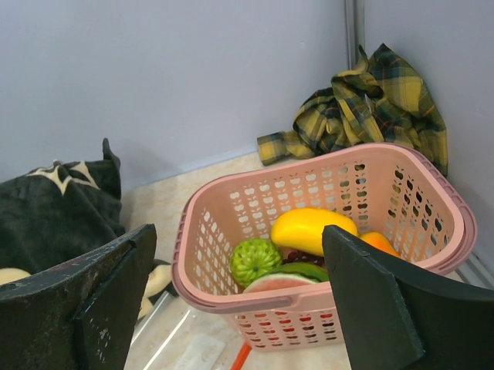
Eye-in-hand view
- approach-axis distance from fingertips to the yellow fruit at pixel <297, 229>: 5.6 in
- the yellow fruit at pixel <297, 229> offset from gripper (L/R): 2.9 in right
